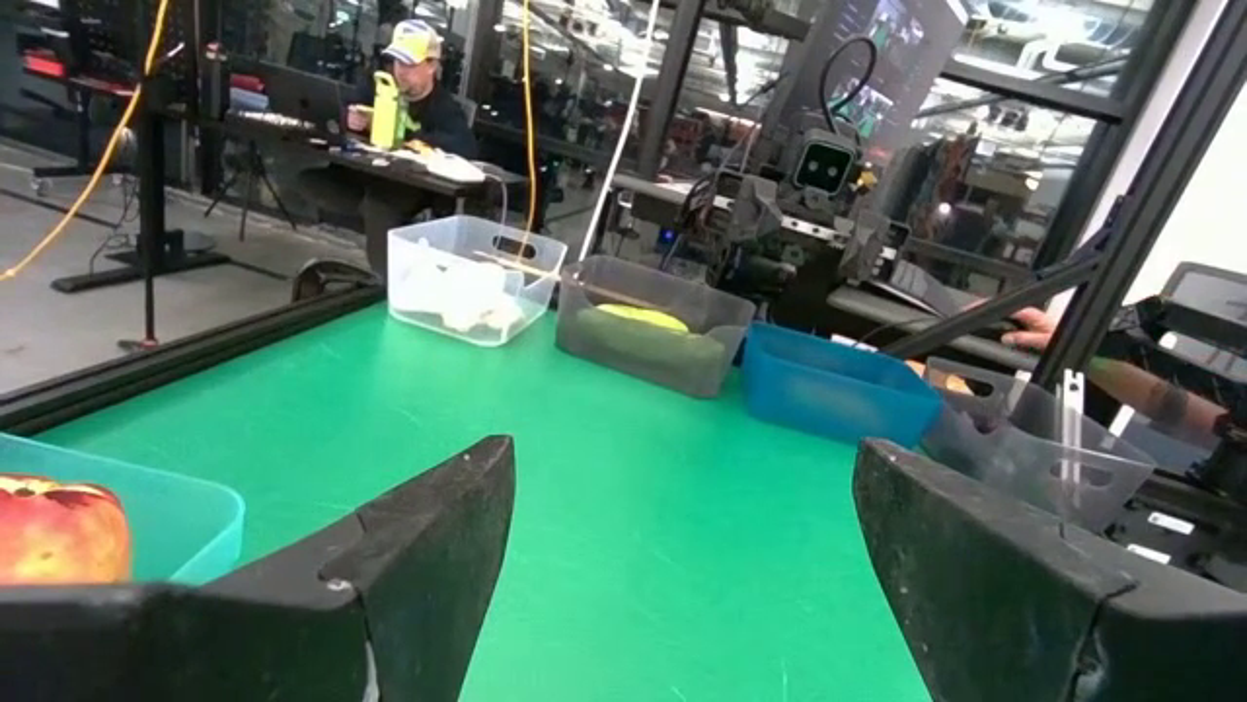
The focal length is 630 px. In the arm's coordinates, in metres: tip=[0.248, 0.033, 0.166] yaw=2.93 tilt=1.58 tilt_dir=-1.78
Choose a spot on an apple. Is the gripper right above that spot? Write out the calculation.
Apple: pixel (63, 517)
Where the gripper would land: below the picture
Offset right in the picture ≈ -0.164 m
Offset up in the picture ≈ 0.066 m
Picture right, in the arm's axes = (cos(yaw), sin(yaw)) = (cos(2.93), sin(2.93)) = (-0.978, 0.210)
Picture up, in the arm's axes = (-sin(yaw), cos(yaw)) = (-0.210, -0.978)
Move = offset right × picture right + offset up × picture up = -0.164 × (-0.978, 0.210) + 0.066 × (-0.210, -0.978) = (0.147, -0.099) m
New position = tip + move = (0.248, 0.033) + (0.147, -0.099) = (0.395, -0.066) m
Length of the move = √(0.147² + (-0.099)²) = 0.177 m
Lined up (within 0.02 m)? 0.177 ≥ 0.02, so no
